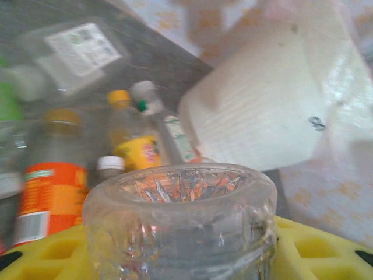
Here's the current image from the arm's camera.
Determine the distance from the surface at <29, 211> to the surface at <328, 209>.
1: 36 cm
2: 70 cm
2: 70 cm
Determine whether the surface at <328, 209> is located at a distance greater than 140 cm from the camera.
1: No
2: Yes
1: No
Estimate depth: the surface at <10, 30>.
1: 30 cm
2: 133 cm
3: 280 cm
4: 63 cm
1: 30 cm
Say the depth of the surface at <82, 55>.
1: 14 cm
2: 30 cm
2: 30 cm
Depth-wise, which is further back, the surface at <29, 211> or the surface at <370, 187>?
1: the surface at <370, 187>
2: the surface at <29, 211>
1: the surface at <370, 187>
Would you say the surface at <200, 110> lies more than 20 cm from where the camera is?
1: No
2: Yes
2: Yes
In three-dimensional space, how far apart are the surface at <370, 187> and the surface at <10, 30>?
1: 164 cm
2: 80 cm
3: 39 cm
2: 80 cm
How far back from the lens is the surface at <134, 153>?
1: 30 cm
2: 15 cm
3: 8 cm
1: 30 cm
